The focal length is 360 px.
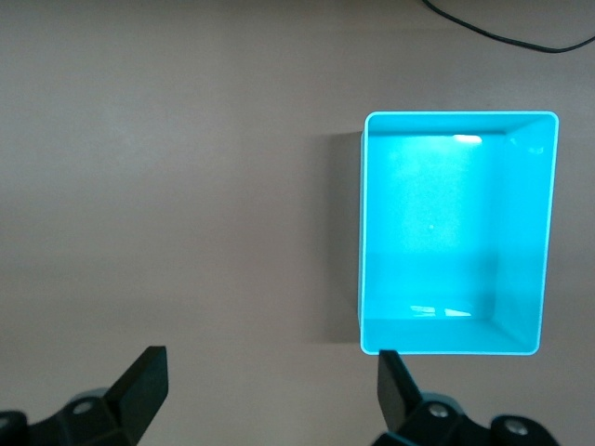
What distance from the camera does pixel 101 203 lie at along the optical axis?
57.3 centimetres

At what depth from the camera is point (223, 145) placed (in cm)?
55.5

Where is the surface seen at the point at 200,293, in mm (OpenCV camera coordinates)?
(-163, 113, 590)

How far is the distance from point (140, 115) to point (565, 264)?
0.709 metres

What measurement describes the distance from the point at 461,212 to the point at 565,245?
17.6 centimetres

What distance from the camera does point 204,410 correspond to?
620 millimetres

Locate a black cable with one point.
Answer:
[505,40]

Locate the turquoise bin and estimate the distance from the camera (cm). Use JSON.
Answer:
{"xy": [460, 115], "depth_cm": 43.8}

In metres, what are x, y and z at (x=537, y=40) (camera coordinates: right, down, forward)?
(0.349, -0.270, 0.523)

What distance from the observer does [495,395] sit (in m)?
0.603

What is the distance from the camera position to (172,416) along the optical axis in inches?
24.54

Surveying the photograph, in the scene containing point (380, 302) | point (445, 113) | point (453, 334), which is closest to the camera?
point (445, 113)

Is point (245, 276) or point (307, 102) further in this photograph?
point (245, 276)

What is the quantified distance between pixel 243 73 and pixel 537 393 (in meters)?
0.709

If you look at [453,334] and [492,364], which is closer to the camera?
[453,334]

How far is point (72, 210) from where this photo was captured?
1.887 feet

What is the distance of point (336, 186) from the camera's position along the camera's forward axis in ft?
1.838

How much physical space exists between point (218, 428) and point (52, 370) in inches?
12.01

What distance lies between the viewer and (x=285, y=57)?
1.754 feet
